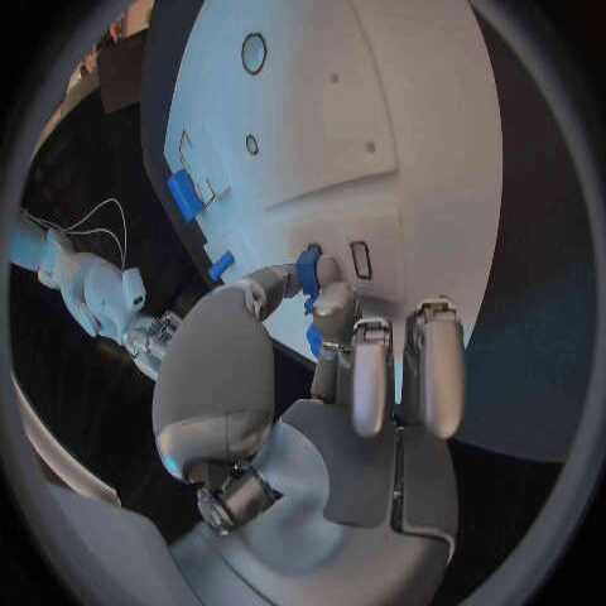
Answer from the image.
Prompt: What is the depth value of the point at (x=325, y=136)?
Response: ~73 mm

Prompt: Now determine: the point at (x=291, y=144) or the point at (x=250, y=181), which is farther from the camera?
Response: the point at (x=250, y=181)

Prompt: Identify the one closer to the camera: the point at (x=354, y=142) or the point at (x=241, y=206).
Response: the point at (x=354, y=142)

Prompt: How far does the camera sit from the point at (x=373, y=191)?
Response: ~81 mm

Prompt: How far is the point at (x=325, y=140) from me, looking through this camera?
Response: ~75 mm

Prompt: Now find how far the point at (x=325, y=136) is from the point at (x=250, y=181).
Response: ~80 mm

